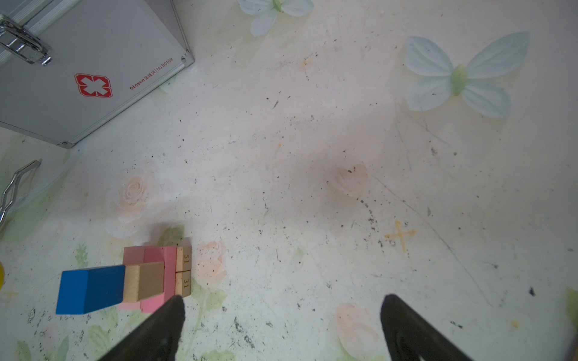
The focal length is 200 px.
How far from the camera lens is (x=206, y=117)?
0.884ft

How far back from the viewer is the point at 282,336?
0.639ft

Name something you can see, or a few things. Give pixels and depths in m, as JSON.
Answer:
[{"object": "case", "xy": [125, 47], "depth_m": 0.243}]

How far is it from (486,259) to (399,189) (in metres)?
0.083

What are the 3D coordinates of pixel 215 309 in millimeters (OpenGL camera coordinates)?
(-72, -118, -216)

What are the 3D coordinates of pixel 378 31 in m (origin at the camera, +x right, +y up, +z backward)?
(0.108, 0.171, -0.231)

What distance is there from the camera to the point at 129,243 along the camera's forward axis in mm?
262

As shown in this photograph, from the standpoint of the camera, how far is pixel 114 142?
0.305 m

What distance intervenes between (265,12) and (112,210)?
0.332m

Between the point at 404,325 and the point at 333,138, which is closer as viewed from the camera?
the point at 404,325

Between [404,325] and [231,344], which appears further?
[231,344]

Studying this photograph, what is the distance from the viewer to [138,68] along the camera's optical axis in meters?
0.269

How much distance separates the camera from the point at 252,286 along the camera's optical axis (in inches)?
8.31

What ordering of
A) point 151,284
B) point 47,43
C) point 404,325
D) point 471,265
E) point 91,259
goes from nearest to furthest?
point 404,325 → point 471,265 → point 151,284 → point 47,43 → point 91,259

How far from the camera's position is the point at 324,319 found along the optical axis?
18.9 centimetres

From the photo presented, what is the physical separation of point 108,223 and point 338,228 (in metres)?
0.305

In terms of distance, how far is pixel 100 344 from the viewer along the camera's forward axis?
0.245m

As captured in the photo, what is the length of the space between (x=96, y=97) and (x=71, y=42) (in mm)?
71
